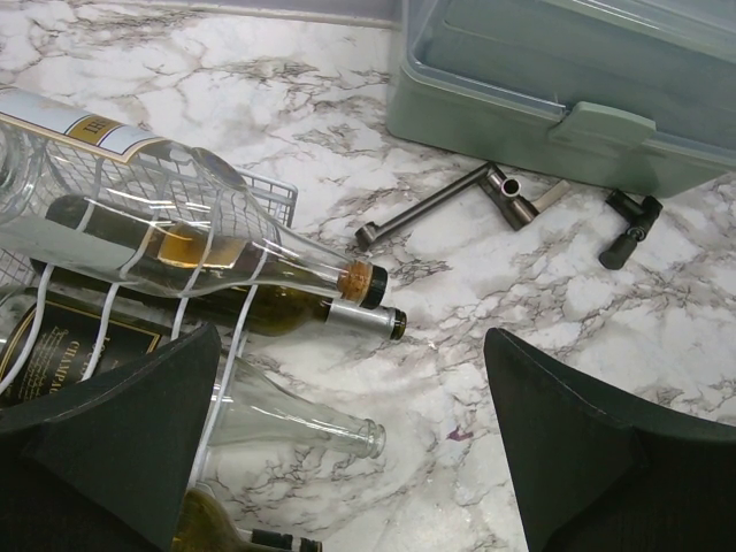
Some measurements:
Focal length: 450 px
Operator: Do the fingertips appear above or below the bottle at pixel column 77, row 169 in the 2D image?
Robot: Below
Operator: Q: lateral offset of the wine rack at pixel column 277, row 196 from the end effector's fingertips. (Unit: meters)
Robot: left 0.058
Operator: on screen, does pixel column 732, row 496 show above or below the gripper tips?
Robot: Below
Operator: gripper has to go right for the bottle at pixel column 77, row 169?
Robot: No
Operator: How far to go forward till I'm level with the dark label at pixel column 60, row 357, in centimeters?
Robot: 5.9
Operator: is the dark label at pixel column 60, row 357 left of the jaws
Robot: Yes
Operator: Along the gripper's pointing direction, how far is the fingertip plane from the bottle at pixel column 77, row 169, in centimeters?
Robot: 10.9
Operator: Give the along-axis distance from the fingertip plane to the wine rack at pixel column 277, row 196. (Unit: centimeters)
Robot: 16.2
